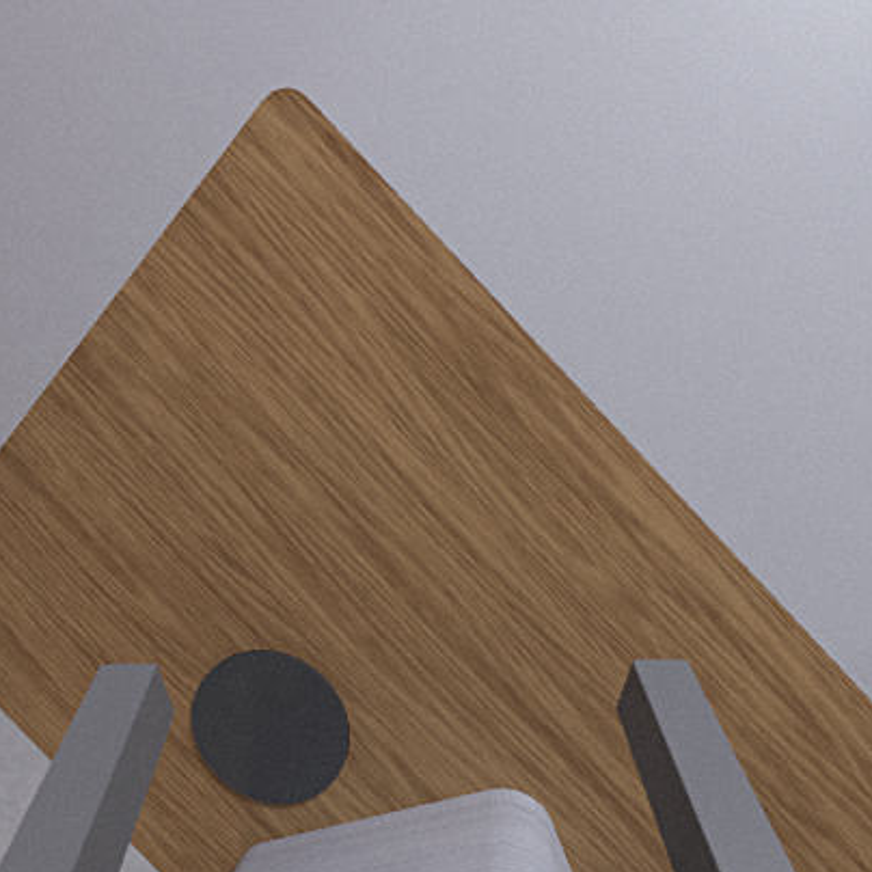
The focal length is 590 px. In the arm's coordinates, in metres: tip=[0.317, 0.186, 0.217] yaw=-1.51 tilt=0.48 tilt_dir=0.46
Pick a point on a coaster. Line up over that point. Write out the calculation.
Coaster: pixel (270, 726)
Spot straight below the gripper: (462, 529)
Gap right in the picture ≈ -0.101 m
Gap up in the picture ≈ -0.112 m
Picture right, in the arm's axes = (cos(yaw), sin(yaw)) = (cos(-1.51), sin(-1.51)) = (0.061, -0.998)
Picture up, in the arm's axes = (-sin(yaw), cos(yaw)) = (0.998, 0.061)
Move = gap right · picture right + gap up · picture up = -0.101 · (0.061, -0.998) + (-0.112) · (0.998, 0.061) = (-0.118, 0.094) m
Target = tip + move = (0.317, 0.186) + (-0.118, 0.094) = (0.199, 0.280) m
Distance to move = √((-0.118)² + 0.094²) = 0.151 m
Lined up before moving (within 0.02 m)? 0.151 ≥ 0.02, so no
